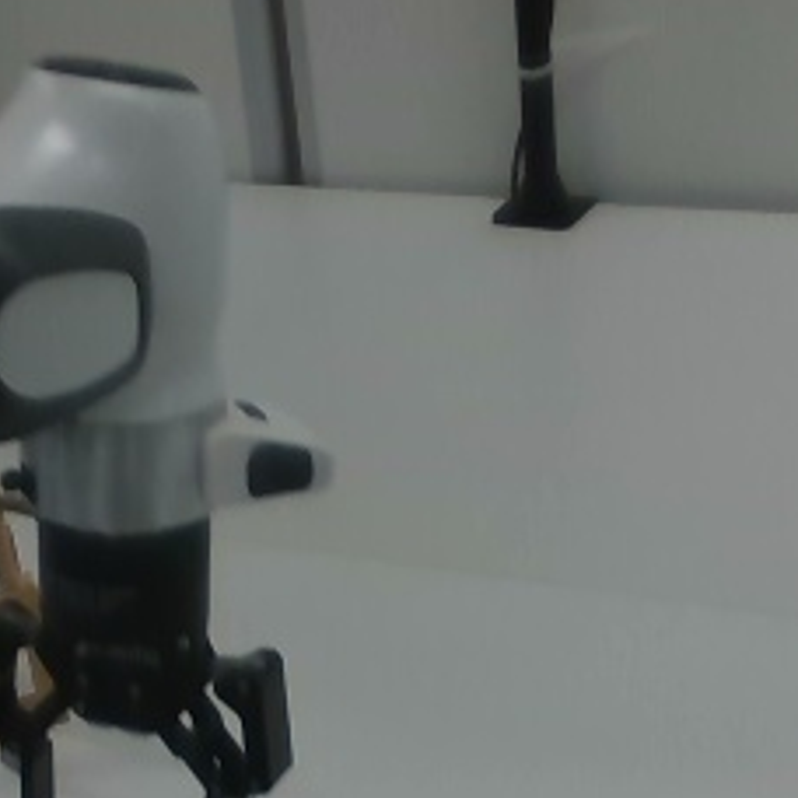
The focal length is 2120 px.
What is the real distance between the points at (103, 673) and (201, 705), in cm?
4.7
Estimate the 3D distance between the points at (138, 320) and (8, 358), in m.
0.06
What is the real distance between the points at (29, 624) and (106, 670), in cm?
4.5
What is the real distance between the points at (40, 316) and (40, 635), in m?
0.21
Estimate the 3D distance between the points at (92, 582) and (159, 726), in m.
0.08
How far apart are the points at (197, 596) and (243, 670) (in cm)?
3.7
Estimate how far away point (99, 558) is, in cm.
88.0
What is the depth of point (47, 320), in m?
0.77
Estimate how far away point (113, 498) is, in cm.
86.1
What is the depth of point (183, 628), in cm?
90.5
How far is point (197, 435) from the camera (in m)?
0.86
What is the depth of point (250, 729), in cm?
91.4
